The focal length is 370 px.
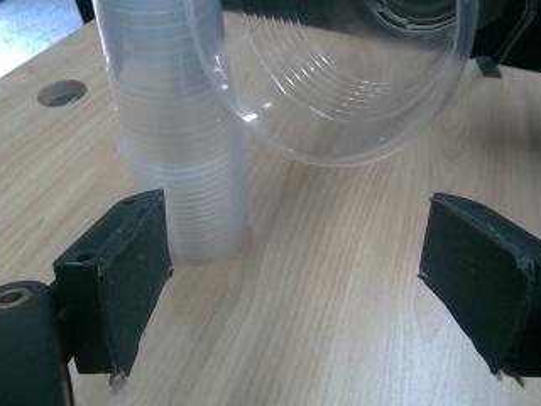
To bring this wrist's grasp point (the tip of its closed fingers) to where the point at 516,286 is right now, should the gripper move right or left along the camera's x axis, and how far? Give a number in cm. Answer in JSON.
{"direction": "right", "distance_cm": 3.8}

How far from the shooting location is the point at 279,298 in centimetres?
24.0

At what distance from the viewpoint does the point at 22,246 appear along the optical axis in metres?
0.260

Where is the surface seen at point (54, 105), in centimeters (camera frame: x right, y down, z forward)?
(-22.2, -10.0, 37.0)

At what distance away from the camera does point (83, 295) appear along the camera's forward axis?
0.219 feet

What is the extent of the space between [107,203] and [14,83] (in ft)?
0.743

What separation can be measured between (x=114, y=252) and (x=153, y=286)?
0.83 inches

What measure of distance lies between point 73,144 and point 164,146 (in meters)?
0.205

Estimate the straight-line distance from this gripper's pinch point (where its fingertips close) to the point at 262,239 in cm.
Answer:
15.8

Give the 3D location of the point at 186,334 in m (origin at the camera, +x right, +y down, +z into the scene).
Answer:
(-0.051, 0.080, 0.223)

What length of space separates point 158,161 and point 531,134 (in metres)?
0.357

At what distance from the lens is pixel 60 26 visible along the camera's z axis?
1.751 metres

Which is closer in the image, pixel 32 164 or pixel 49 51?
pixel 32 164

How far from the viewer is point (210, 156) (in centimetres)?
19.0

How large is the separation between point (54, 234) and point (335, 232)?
0.209 m

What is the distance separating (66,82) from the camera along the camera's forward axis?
1.310 feet

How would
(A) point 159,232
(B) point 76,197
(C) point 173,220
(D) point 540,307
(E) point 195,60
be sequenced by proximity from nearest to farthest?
1. (D) point 540,307
2. (A) point 159,232
3. (E) point 195,60
4. (C) point 173,220
5. (B) point 76,197

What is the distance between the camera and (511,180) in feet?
1.037

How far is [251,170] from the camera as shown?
318 mm

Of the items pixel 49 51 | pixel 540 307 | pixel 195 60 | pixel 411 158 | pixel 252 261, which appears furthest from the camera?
pixel 49 51

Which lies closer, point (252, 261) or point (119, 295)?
point (119, 295)

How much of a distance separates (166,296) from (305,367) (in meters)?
0.098

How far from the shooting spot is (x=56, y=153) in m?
0.325

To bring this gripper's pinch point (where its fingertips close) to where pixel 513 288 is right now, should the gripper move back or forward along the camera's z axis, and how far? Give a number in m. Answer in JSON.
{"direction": "back", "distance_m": 0.046}

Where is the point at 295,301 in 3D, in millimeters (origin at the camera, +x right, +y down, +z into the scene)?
(16, 64, 238)

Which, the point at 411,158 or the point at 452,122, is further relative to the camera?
the point at 452,122

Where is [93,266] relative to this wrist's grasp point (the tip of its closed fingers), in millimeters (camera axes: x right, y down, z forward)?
(-39, 4, -48)
